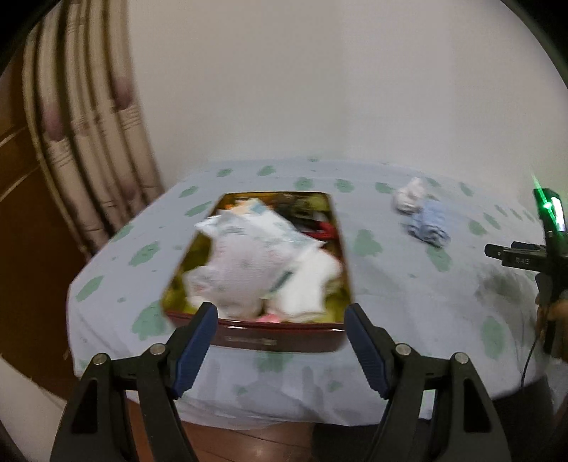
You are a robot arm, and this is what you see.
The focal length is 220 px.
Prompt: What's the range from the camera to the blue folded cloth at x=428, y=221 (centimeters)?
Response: Measured from the camera, the blue folded cloth at x=428, y=221 is 29.1 centimeters away.

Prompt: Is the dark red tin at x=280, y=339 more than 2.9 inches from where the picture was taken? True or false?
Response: true

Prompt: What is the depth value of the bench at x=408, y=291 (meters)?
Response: In this image, the depth of the bench at x=408, y=291 is roughly 0.231 meters.

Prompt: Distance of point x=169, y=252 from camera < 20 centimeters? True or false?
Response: false

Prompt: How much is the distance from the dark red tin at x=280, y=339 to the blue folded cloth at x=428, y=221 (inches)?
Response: Taking depth into account, the dark red tin at x=280, y=339 and the blue folded cloth at x=428, y=221 are 11.4 inches apart.

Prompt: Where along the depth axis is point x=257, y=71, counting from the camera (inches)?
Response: In camera coordinates, point x=257, y=71 has a depth of 18.0 inches.

